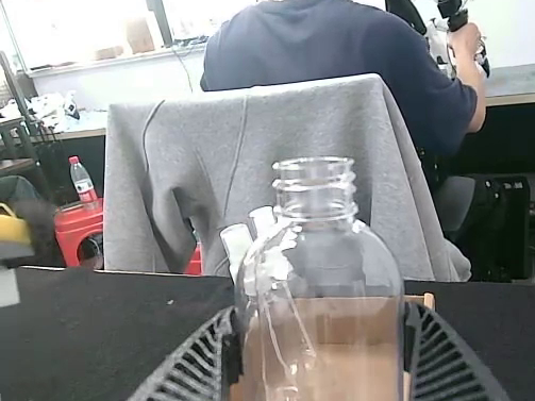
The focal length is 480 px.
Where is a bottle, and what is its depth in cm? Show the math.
Location: (320, 287)
Edge pixels: (239, 326), (400, 326)
Size in the image = 400 - 239 = 161 px
Real size ≈ 4.2 cm
Distance = focal length × real size / size in the image = 480 × 4.2 / 161 = 12.5 cm
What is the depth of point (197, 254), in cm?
79.6
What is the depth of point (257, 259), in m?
0.12
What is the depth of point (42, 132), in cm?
141.2
